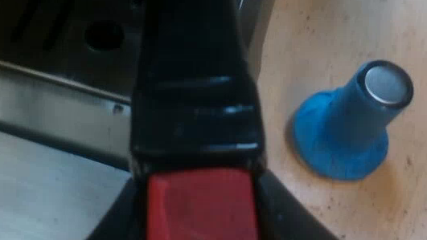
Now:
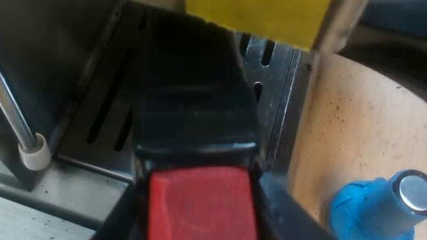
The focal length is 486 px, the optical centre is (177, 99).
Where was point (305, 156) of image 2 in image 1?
[270, 69]
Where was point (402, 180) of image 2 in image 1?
[367, 73]
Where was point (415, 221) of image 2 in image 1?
[386, 120]
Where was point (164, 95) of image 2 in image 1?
moved
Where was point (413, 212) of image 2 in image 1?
[383, 106]
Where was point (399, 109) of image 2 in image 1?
[376, 18]
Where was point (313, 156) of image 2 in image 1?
[279, 68]
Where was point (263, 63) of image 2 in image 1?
out of view
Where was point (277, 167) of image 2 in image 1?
hidden
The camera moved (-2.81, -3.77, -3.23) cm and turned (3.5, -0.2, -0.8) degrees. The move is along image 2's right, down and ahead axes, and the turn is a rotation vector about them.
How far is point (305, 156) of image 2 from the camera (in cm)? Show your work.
Same point in image 1: (270, 69)
Lens distortion: small
With the camera's turn undone = (270, 69) rotated by (-3.5, 0.2, 0.8) degrees = (272, 100)
Disparity in y = 100 - 156 = -56 px
Pixels from centre = 100 - 99 = 1 px
Depth = (focal length * move down - pixels from centre * move ahead) / disparity = (486 * (-3.77) - 1 * (-3.23)) / (-56) = (-1832.22 - (-3.23)) / (-56) = -1828.99 / (-56) = 32.7 cm
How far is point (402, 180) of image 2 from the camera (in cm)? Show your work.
Same point in image 1: (367, 73)
Lens distortion: small
With the camera's turn undone = (367, 73) rotated by (-3.5, 0.2, 0.8) degrees = (369, 105)
Disparity in y = 105 - 180 = -75 px
Pixels from centre = 105 - 99 = 6 px
Depth = (focal length * move down - pixels from centre * move ahead) / disparity = (486 * (-3.77) - 6 * (-3.23)) / (-75) = (-1832.22 - (-19.38)) / (-75) = -1812.84 / (-75) = 24.2 cm
